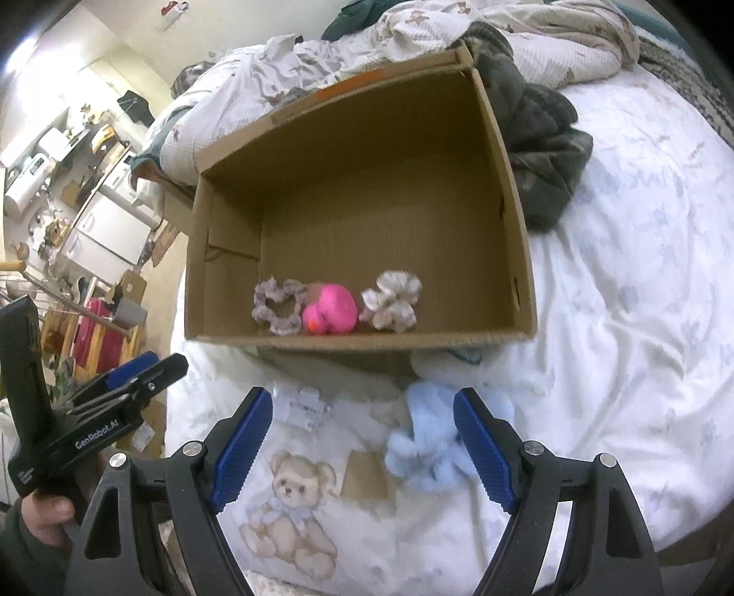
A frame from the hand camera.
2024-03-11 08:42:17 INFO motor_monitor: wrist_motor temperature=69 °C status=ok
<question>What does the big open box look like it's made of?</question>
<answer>Brown cardboard</answer>
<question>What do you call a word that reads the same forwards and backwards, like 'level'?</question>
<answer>A word like that is called a palindrome.</answer>
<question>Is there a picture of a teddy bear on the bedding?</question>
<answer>Yes, a teddy bear is printed on the white fabric near the bottom.</answer>
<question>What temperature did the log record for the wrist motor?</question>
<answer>69 °C</answer>
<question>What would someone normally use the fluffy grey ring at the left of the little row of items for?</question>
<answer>Tying back hair</answer>
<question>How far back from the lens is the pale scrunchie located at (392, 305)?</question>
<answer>0.225 m.</answer>
